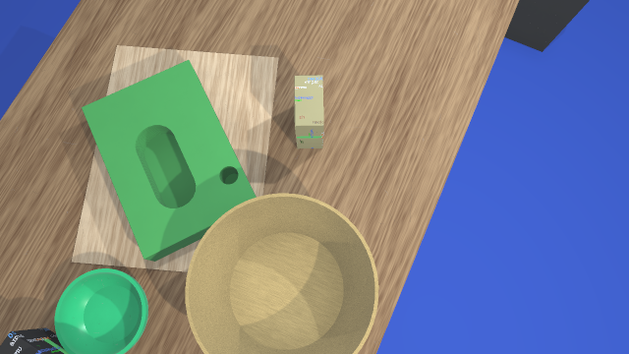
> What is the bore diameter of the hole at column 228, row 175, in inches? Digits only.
0.9
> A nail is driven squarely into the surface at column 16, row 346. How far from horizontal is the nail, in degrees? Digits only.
90
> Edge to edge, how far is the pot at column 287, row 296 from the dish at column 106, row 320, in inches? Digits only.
3.0
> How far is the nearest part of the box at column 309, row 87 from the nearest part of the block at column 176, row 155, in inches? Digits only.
3.0
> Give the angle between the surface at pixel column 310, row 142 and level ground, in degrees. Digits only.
90
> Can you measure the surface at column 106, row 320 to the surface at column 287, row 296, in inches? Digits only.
8.7
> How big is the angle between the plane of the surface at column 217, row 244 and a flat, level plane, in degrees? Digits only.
73
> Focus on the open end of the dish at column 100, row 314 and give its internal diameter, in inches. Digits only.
3.8
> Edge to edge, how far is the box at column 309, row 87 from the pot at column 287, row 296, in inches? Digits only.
3.2
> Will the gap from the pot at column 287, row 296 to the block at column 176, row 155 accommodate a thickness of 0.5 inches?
Yep
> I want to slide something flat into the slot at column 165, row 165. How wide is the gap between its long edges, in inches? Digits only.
2.0
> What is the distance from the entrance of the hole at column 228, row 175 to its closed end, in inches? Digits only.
1.4
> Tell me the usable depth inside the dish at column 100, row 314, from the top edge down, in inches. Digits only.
1.2
